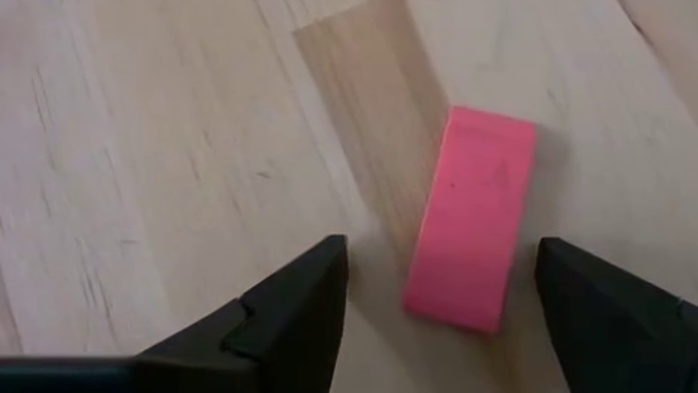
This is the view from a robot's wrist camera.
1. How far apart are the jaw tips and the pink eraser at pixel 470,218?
approx. 1.3 cm
